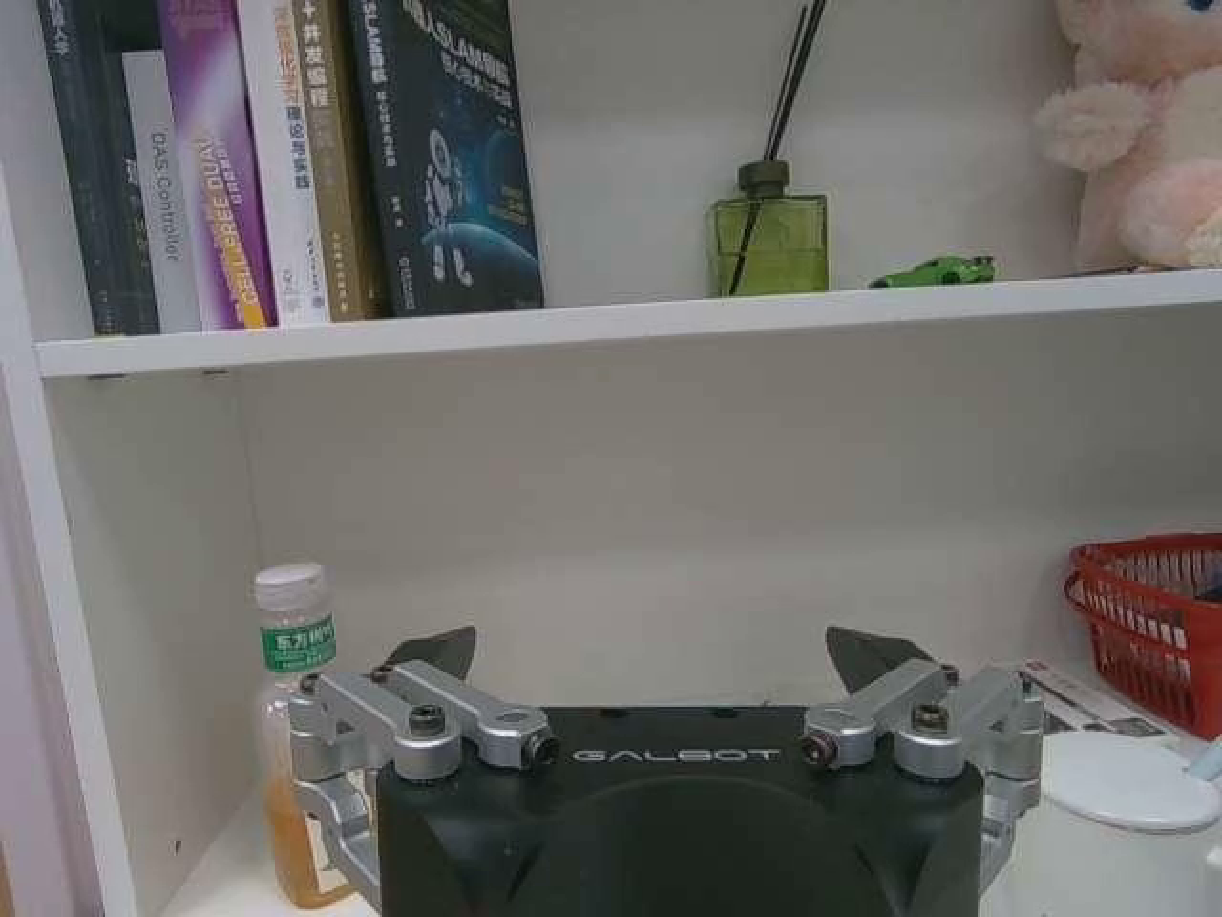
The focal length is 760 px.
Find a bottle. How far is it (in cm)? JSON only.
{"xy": [783, 228], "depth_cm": 59.9}
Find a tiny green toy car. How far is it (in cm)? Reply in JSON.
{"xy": [940, 272], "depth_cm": 43.2}
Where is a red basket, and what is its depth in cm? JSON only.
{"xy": [1156, 639], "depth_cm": 57.6}
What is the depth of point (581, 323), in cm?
36.9
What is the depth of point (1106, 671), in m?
0.660
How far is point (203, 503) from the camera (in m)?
0.548
